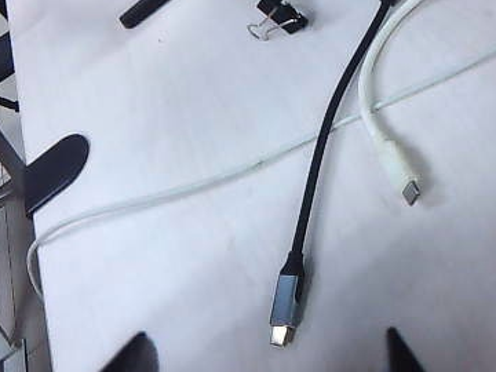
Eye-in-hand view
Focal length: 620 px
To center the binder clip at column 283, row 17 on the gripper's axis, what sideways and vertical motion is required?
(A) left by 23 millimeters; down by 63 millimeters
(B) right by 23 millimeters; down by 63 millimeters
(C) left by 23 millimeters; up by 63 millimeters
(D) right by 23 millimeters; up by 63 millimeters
A
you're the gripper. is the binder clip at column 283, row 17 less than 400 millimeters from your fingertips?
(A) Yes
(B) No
A
